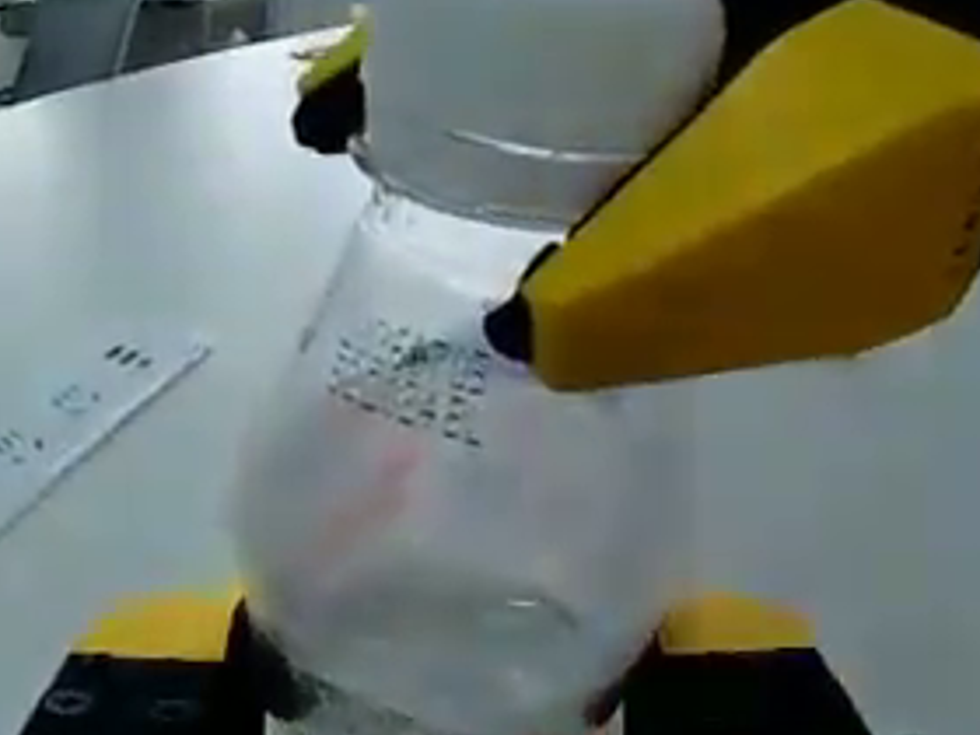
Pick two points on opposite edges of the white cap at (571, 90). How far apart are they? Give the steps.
True size ≈ 2.9 cm
Endpoints: (367, 58), (692, 110)
Size in the image = √((692 - 367)² + (110 - 58)²) = 329 px
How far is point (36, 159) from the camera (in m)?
0.68
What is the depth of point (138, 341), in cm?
37.6
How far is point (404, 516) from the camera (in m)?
0.07
